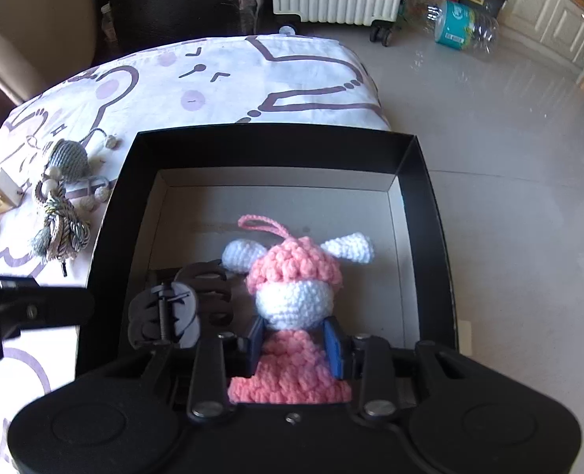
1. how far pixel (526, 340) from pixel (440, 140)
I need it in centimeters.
40.6 centimetres
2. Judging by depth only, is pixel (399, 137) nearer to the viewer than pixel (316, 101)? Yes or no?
yes
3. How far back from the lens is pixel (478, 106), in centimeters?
57.9 centimetres
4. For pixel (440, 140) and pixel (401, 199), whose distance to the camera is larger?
pixel (440, 140)
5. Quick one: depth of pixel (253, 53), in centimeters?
34.5 centimetres
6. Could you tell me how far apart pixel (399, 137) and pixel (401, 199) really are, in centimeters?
4.7 centimetres
